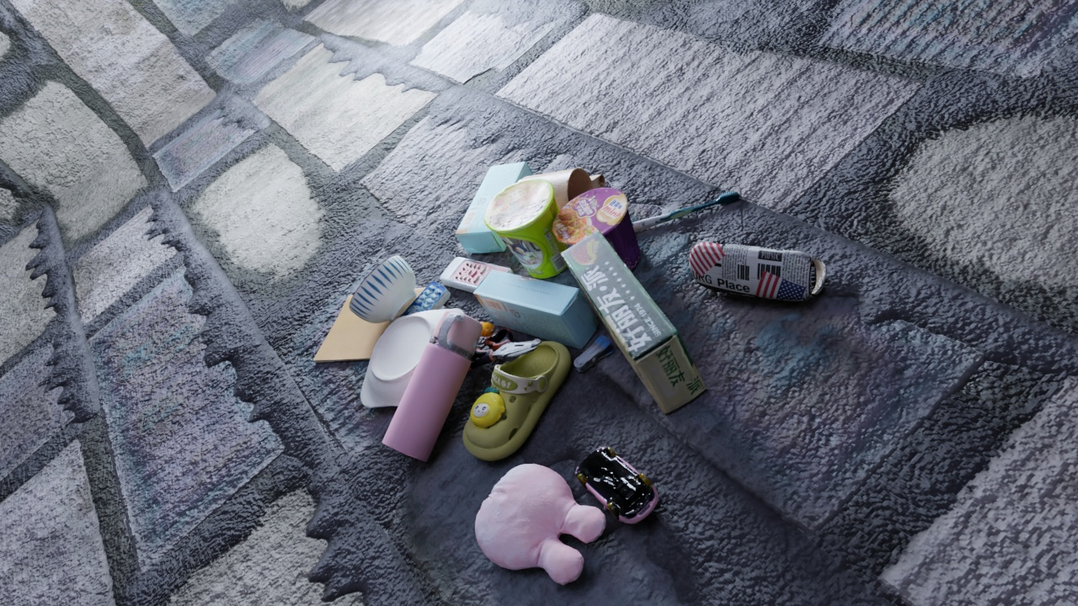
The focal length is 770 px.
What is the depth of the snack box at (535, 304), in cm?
108.1
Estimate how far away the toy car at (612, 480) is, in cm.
85.8
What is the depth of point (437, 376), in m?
0.987
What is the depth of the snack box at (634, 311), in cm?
96.2
